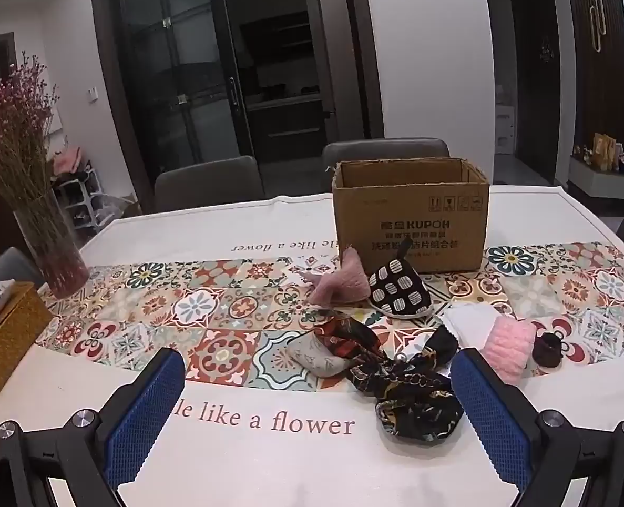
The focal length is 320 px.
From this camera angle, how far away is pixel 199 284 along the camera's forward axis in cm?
57.6

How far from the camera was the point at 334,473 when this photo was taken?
0.261 m

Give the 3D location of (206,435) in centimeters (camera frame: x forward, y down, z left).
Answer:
(31.2, 20.6, 12.1)

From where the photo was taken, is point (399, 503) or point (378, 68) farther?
point (378, 68)

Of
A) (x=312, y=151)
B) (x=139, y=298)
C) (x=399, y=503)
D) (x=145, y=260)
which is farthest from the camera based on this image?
(x=312, y=151)

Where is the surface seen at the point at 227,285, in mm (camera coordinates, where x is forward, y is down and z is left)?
(560, 56, 150)

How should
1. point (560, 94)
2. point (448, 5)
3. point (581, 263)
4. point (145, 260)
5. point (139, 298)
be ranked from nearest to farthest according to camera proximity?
point (581, 263)
point (139, 298)
point (145, 260)
point (448, 5)
point (560, 94)

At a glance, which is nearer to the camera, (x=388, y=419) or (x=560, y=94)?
(x=388, y=419)

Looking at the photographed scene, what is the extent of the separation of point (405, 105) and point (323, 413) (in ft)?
4.829

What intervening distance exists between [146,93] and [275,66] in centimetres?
212.1

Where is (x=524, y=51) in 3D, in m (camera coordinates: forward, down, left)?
(2.399, -2.189, -2.263)

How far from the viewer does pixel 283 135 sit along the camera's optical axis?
11.369 feet

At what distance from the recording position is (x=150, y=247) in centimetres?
74.8

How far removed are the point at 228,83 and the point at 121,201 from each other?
3.218 ft

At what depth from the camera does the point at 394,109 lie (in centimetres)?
143.3

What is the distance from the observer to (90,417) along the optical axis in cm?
6.3

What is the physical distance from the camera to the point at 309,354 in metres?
0.374

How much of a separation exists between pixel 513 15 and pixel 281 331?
4.031m

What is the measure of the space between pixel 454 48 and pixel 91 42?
6.800ft

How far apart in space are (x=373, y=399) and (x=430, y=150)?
2.370 feet

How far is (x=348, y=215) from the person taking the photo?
0.463 m

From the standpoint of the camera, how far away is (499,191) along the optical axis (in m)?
0.731

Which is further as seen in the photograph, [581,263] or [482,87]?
[482,87]
